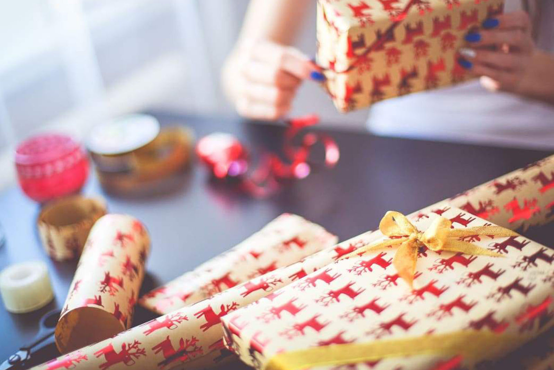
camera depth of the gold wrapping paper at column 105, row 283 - 77.6cm
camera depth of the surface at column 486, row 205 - 76.0cm
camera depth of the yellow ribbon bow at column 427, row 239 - 68.3cm
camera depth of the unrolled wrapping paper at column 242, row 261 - 82.8cm
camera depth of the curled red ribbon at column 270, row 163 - 104.4cm
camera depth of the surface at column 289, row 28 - 113.6cm
